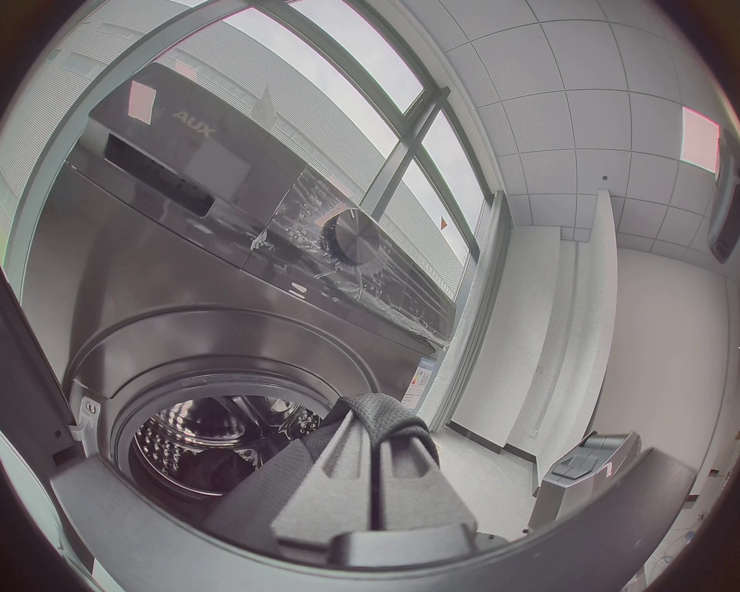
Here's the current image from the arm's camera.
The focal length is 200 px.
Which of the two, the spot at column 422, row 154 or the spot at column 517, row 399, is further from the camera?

the spot at column 517, row 399

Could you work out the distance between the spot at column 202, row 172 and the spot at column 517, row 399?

roughly 254 centimetres

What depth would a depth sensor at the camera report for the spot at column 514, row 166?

roughly 154 centimetres

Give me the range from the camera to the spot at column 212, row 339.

roughly 15 centimetres

